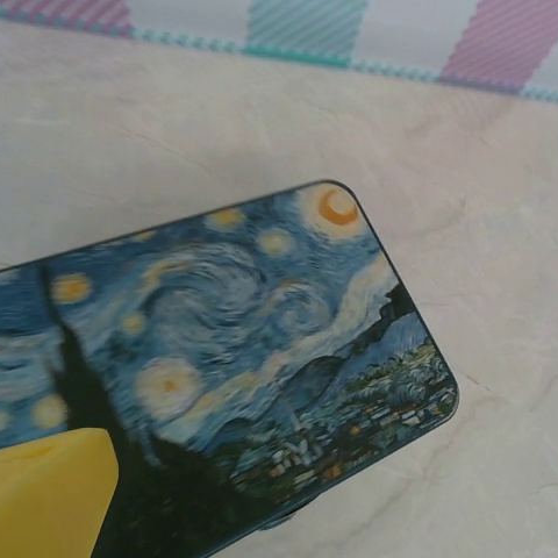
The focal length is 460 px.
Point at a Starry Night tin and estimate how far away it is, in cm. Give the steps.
Position in the image: (249, 349)
Edges: (167, 225), (253, 530)
Size in the image = √((253 − 167)² + (530 − 225)²) = 317 px
Actual size ≈ 12.6 cm
Distance = focal length × actual size / size in the image = 460 × 12.6 / 317 = 18.3 cm
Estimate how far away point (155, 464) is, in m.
0.162
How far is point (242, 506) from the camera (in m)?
0.163
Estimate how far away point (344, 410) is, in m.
0.186
